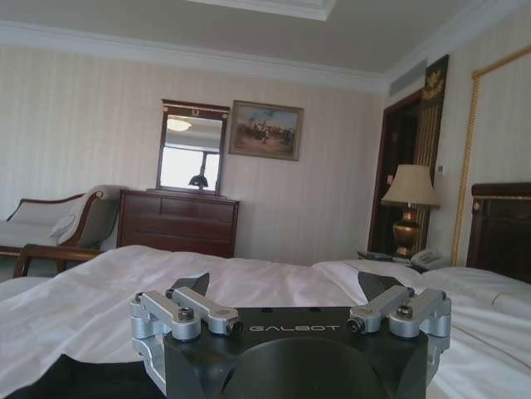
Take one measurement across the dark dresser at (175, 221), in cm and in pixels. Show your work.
Physical size ≈ 109.0 cm
Edge pixels: (119, 216), (236, 228)
Size in pixels = √((236 - 119)² + (228 - 216)²) = 118 px
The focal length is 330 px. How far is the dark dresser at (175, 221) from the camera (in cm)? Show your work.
Distance from the camera = focal length · physical size / size in pixels = 330 · 109.0 / 118 = 304.8 cm
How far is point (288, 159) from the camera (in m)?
3.59
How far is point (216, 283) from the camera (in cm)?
123.7
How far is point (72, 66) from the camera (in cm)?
336.9
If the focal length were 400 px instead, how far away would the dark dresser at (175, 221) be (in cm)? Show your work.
Distance from the camera = focal length · physical size / size in pixels = 400 · 109.0 / 118 = 369.5 cm
